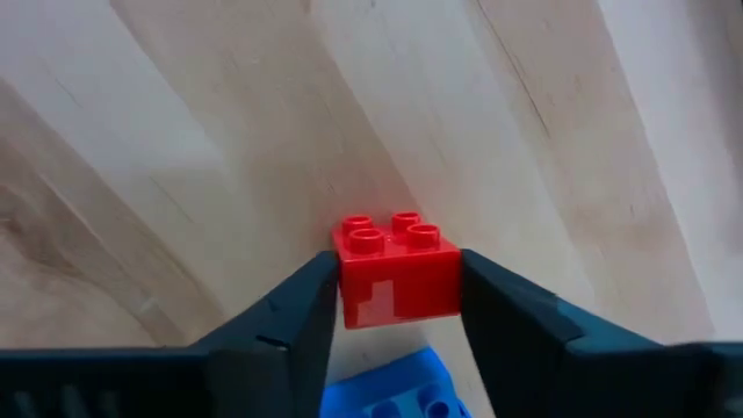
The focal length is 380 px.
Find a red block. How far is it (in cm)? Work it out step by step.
Location: (395, 279)
Edge pixels: (340, 274), (460, 258)
Apparent size = √((460 - 340)² + (274 - 258)²) = 121 px
True size ≈ 3.2 cm
Depth = focal length · true size / apparent size = 380 · 3.2 / 121 = 10.0 cm
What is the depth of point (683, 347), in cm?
4.2
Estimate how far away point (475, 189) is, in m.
0.137
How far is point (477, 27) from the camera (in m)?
0.125
